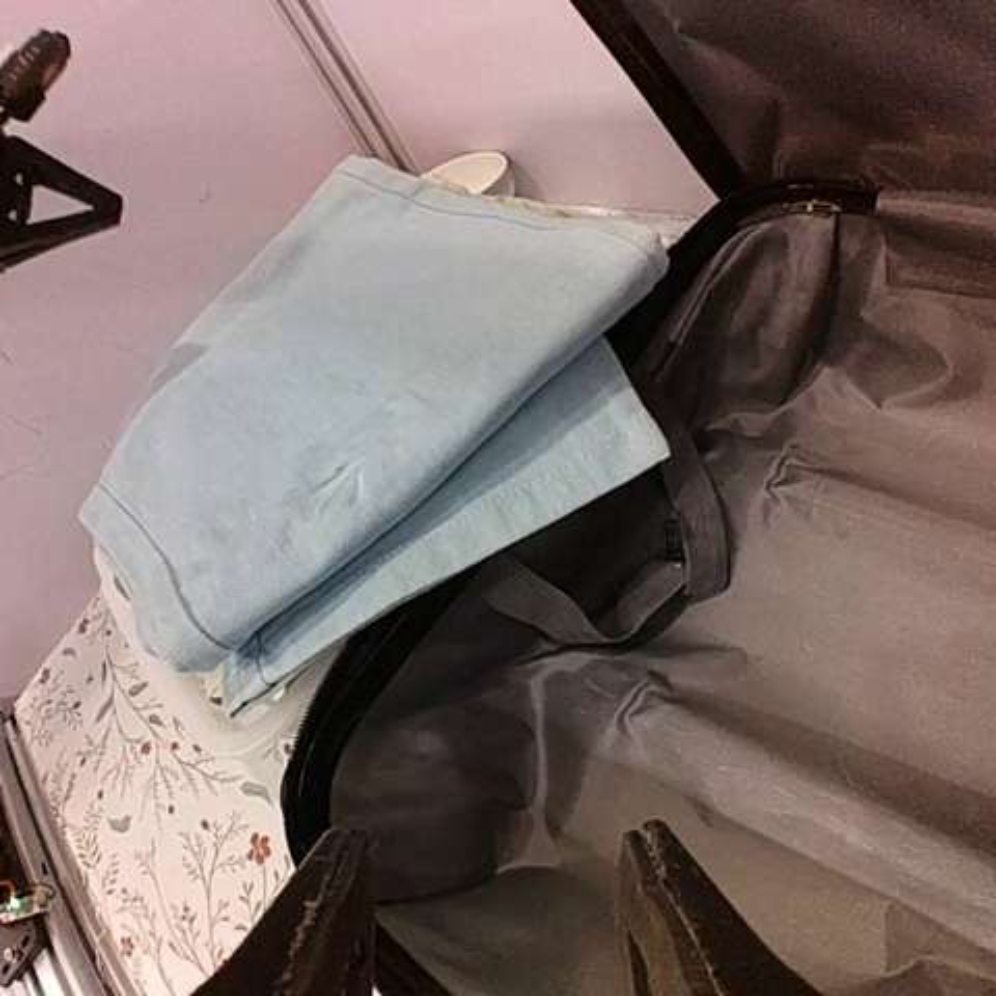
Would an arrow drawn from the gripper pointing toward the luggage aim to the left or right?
Right
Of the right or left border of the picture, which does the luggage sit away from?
Left
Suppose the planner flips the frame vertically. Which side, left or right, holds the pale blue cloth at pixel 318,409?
Left
